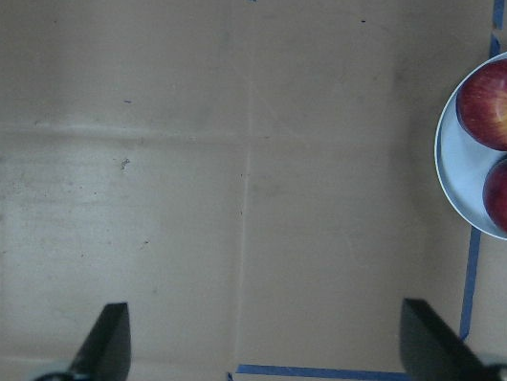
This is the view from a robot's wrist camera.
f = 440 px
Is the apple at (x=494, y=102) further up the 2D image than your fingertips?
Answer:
Yes
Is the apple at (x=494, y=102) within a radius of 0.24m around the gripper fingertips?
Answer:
No
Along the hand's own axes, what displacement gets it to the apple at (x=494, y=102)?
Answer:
0.199m right, then 0.077m up, then 0.208m forward
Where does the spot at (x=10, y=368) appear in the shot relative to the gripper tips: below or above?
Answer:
Below
